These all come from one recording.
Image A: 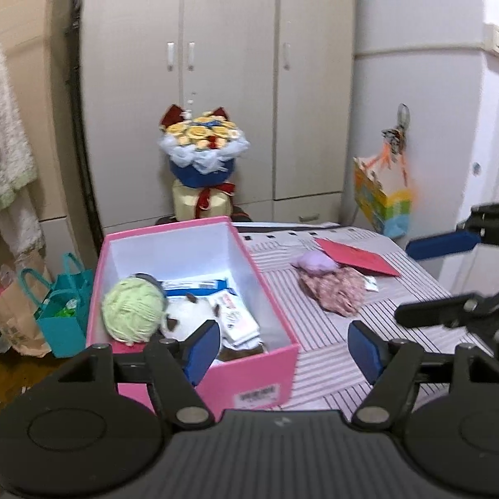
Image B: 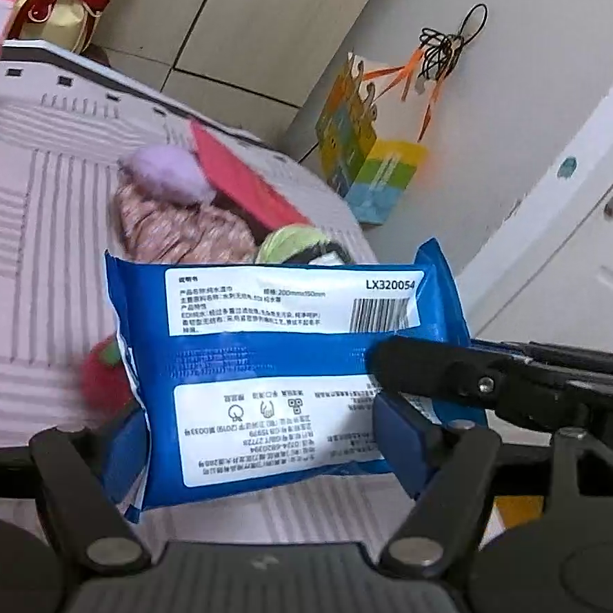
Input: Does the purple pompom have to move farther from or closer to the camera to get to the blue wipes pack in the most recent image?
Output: closer
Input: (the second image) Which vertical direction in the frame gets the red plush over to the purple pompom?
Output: up
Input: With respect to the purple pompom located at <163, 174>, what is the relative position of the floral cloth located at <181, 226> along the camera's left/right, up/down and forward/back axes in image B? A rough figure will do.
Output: 1 cm to the right, 3 cm down, 0 cm forward
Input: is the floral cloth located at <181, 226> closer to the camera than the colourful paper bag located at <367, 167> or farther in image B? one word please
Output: closer
